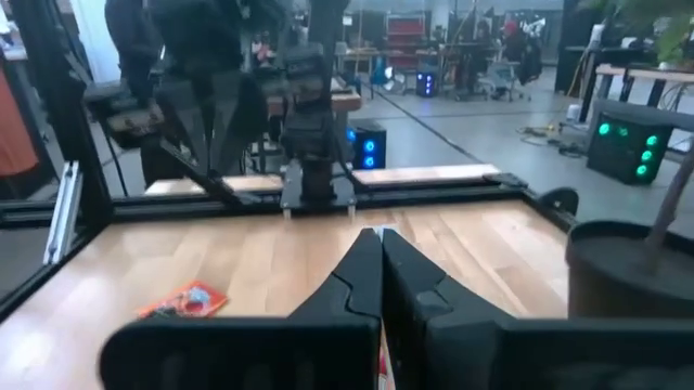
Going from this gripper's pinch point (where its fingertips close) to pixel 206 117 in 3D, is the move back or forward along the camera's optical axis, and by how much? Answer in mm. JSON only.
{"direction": "forward", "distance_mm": 135}

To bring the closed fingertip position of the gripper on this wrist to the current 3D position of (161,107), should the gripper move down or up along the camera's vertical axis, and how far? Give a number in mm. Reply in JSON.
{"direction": "up", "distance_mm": 81}

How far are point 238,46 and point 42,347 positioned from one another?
347mm

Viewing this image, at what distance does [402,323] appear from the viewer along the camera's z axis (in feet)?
0.26

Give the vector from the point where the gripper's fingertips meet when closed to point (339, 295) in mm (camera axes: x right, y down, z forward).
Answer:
(-12, 1, -43)

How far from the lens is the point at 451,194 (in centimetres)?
62.1

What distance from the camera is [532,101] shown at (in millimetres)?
4707

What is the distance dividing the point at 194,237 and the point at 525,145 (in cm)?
389.8

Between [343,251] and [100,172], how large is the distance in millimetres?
402

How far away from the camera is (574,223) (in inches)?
20.10

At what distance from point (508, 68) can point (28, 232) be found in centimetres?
524.3

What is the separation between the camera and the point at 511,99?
15.911ft

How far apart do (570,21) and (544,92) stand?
36.43 inches

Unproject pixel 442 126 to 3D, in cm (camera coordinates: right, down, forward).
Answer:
(121.6, -83.5, 439.9)

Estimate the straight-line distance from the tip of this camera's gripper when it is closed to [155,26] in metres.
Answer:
0.23

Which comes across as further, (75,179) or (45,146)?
(45,146)

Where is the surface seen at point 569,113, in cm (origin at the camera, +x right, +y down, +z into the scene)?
(253.8, -90.3, 395.6)

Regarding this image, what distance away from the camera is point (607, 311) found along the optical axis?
29.1 centimetres

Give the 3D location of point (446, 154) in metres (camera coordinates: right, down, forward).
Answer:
(0.912, -0.351, 3.195)

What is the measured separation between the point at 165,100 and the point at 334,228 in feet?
1.13

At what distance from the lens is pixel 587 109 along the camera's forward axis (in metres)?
3.76

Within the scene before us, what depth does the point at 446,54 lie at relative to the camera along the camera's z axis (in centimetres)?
474.0

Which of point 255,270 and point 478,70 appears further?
point 478,70

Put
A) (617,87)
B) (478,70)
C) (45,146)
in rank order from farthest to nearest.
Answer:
(478,70)
(617,87)
(45,146)

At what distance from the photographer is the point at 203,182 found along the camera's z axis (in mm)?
565

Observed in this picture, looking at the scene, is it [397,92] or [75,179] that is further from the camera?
[397,92]

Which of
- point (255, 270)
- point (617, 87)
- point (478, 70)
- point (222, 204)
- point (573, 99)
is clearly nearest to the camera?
point (255, 270)
